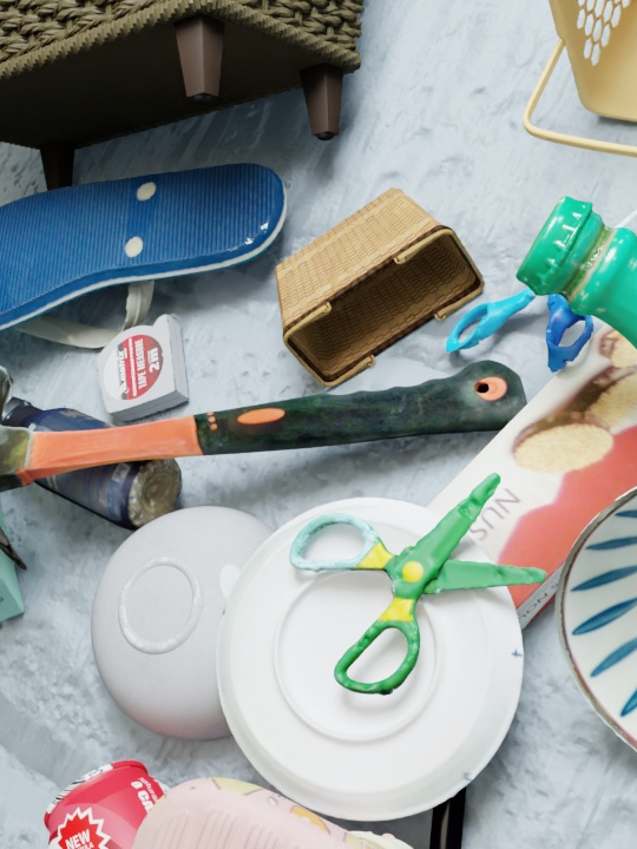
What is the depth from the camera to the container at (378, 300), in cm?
64.0
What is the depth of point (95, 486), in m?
0.675
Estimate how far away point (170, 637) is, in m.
0.582
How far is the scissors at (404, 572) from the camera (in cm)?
51.9
